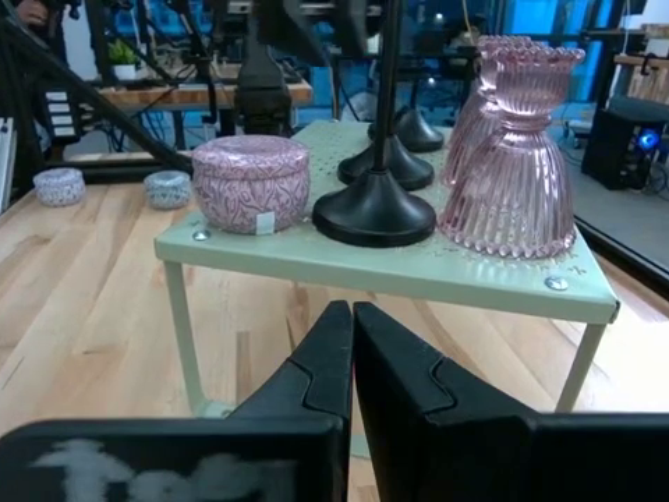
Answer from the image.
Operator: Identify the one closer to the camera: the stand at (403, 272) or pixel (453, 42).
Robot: the stand at (403, 272)
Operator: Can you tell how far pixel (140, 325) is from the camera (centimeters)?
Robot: around 38.8 centimeters
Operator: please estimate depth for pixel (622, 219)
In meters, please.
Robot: around 2.731 meters
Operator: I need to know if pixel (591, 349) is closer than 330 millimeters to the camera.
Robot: yes
